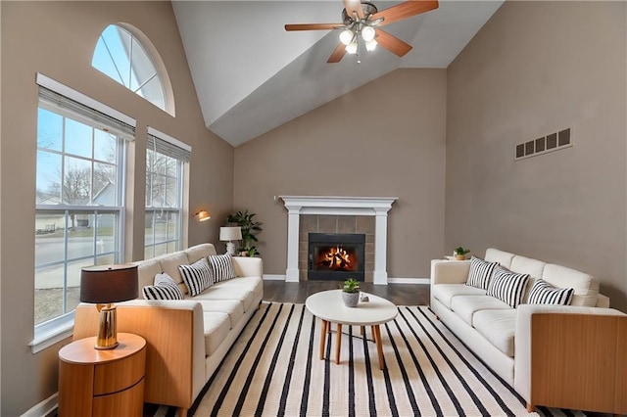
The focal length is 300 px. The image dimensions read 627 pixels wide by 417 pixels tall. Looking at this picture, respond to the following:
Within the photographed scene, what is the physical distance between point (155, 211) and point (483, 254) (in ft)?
14.3

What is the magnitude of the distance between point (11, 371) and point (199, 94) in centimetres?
358

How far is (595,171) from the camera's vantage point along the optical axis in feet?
8.29

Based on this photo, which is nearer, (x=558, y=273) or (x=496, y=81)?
(x=558, y=273)

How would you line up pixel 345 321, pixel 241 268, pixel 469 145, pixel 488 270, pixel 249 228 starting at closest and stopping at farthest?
1. pixel 345 321
2. pixel 488 270
3. pixel 241 268
4. pixel 469 145
5. pixel 249 228

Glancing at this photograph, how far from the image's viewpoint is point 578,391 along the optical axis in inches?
76.4

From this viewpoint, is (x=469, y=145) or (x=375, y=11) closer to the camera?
(x=375, y=11)

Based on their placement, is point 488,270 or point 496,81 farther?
point 496,81

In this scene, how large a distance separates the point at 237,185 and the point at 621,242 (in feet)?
17.1

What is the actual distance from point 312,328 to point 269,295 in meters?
1.47

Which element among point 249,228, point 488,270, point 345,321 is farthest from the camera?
point 249,228

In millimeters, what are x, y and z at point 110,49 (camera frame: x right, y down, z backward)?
(-1788, -1400, -2637)

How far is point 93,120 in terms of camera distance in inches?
92.0

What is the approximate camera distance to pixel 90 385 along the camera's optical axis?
1648 millimetres

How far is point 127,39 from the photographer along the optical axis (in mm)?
2889

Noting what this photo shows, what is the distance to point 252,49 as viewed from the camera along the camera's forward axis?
377 cm

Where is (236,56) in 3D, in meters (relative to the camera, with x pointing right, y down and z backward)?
(-0.98, -1.94, -3.82)

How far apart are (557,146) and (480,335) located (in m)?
1.99

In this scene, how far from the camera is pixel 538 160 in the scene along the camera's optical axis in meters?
3.22

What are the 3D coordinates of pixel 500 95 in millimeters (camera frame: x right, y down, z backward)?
(2450, -1486, -3936)

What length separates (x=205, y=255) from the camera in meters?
3.73

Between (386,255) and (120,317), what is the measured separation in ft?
14.5

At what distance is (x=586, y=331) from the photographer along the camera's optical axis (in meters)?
1.95
